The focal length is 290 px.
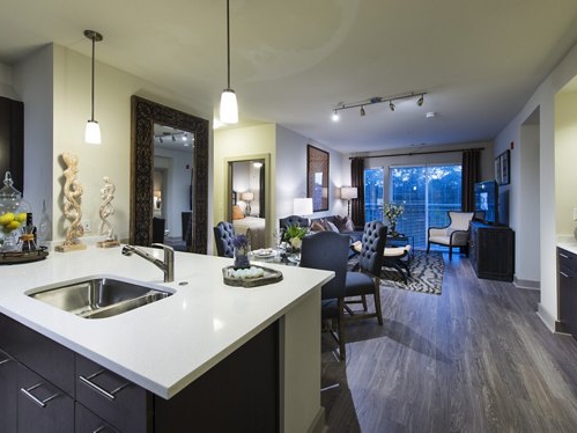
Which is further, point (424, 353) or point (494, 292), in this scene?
point (494, 292)

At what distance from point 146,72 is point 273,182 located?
251 centimetres

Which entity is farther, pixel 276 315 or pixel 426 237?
pixel 426 237

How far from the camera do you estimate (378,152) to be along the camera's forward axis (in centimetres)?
789

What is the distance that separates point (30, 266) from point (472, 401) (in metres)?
2.98

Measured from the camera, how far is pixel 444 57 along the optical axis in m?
2.69

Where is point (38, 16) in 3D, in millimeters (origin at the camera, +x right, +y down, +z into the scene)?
(-1798, -1440, 2189)

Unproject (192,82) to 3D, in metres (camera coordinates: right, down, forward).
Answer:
(-1.06, -1.49, 3.32)

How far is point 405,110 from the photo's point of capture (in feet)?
14.1

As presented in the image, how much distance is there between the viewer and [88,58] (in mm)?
2766

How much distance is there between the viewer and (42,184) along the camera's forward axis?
8.72 ft

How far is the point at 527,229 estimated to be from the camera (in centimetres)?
403

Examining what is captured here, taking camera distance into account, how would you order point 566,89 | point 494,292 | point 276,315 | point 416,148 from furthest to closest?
point 416,148
point 494,292
point 566,89
point 276,315

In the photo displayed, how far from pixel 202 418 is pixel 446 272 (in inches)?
206

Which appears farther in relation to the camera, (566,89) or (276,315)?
(566,89)

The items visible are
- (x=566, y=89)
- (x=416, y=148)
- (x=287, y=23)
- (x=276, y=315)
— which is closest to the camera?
(x=276, y=315)

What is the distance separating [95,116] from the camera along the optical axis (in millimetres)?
2820

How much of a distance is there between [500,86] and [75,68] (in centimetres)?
441

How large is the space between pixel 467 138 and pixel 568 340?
4.84 meters

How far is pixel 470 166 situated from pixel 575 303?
197 inches

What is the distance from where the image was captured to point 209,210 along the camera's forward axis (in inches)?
158

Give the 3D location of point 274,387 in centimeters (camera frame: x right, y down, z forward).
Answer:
(-6, 74, 127)

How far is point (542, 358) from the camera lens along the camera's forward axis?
235 cm
